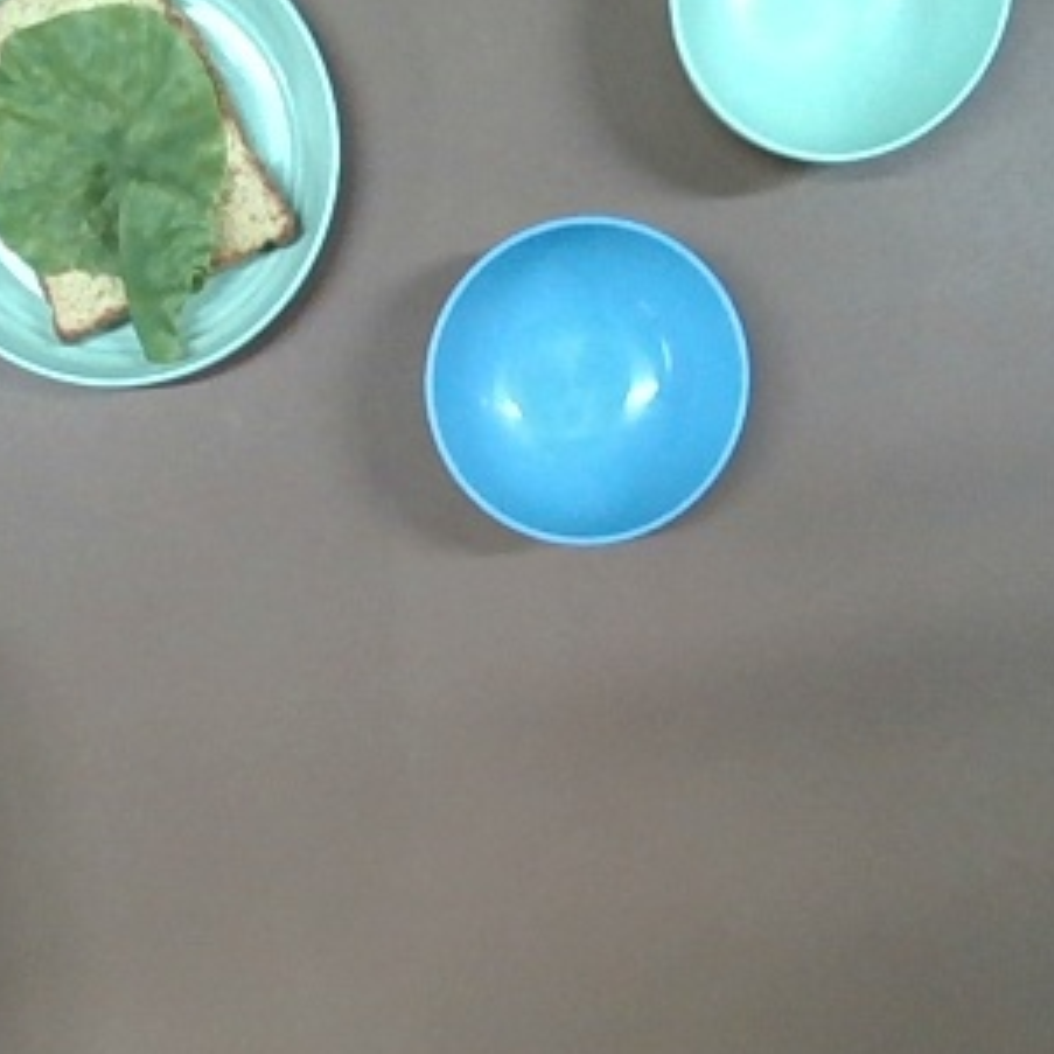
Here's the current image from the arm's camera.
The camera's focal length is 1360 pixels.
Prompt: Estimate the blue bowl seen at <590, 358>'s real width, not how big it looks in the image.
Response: approx. 13.3 centimetres

